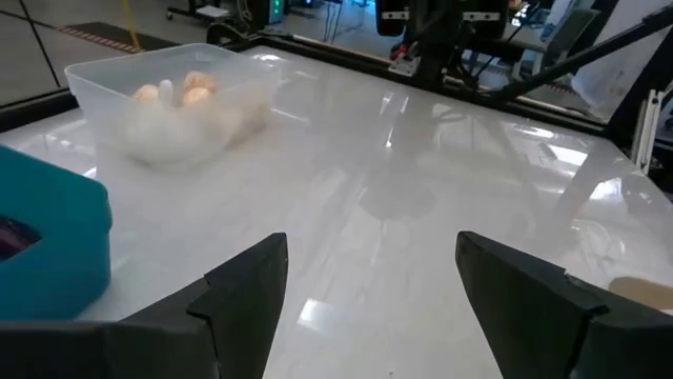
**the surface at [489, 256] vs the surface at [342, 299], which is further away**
surface at [342, 299]

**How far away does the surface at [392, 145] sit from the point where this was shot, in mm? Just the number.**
454

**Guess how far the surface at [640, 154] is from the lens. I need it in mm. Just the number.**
542

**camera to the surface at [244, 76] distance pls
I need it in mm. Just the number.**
440

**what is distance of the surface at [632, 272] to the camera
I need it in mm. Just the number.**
323

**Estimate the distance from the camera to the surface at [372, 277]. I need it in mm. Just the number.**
263

